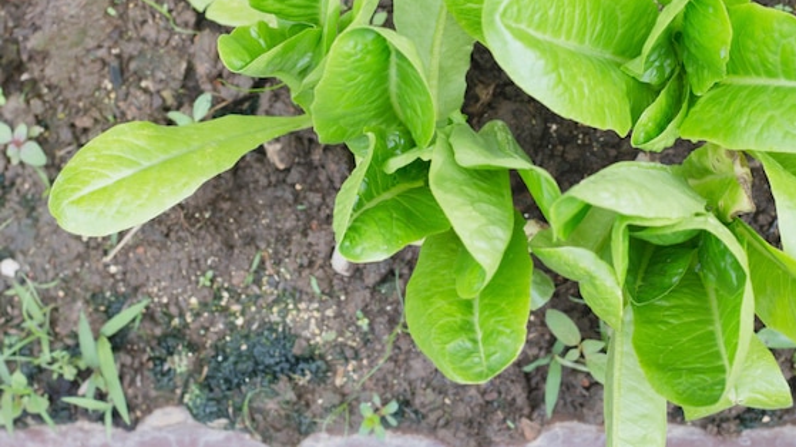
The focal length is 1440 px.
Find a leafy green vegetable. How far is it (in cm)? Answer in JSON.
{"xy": [153, 170], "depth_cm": 66.1}
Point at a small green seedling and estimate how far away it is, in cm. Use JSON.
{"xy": [104, 365], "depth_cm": 76.1}
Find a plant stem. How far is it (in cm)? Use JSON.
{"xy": [151, 4], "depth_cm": 76.8}
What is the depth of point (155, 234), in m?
0.762
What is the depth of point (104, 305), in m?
0.768
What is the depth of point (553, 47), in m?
0.604
